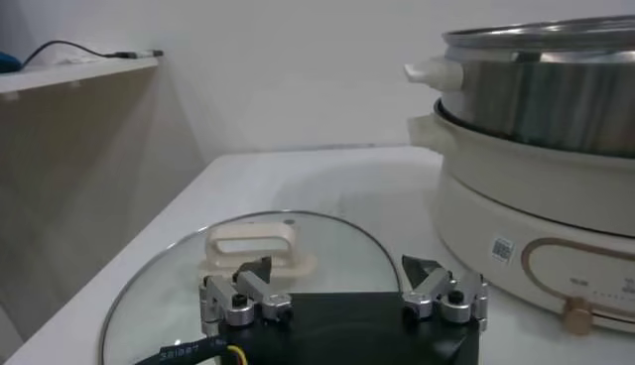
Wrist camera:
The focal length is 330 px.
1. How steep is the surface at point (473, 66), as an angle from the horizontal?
88°.
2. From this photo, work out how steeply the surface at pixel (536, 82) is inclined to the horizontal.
87°.
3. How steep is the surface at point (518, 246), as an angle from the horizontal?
85°.
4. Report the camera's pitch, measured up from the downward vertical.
65°.
